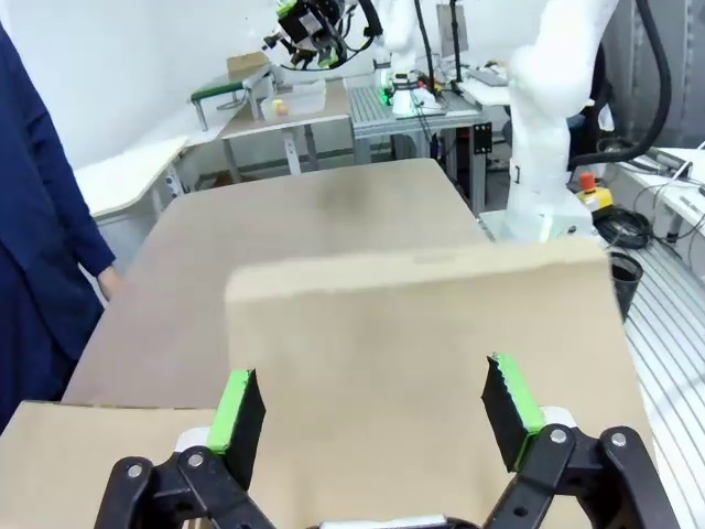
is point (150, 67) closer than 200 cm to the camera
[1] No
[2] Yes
1
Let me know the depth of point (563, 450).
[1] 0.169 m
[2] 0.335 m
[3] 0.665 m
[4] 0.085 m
4
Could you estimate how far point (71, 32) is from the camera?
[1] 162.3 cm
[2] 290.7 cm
1
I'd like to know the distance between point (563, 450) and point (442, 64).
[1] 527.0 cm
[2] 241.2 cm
2
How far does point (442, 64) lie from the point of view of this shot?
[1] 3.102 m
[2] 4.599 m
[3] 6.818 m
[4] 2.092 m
4
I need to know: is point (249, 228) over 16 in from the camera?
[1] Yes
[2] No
1
